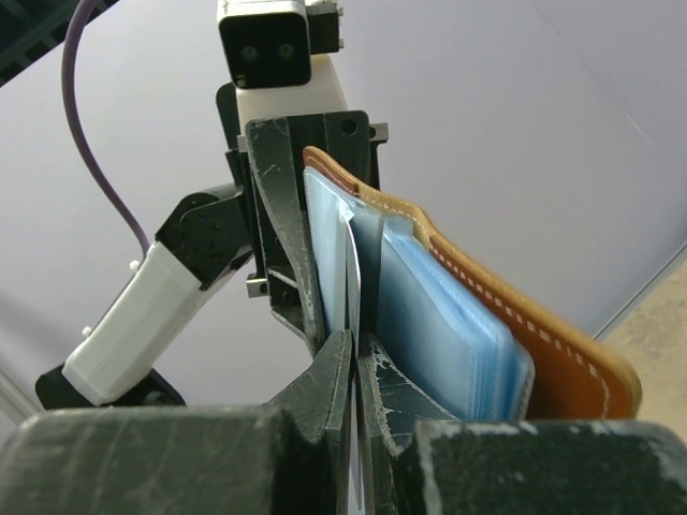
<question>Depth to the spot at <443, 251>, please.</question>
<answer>106 mm.</answer>
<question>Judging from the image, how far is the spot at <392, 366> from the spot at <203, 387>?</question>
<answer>686 mm.</answer>
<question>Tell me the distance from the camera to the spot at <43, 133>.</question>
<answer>717 mm.</answer>
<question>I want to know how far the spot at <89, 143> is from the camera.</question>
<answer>719 mm.</answer>
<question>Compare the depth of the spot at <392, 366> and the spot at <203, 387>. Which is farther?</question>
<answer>The spot at <203, 387>.</answer>
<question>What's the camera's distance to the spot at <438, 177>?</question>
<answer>759 mm.</answer>
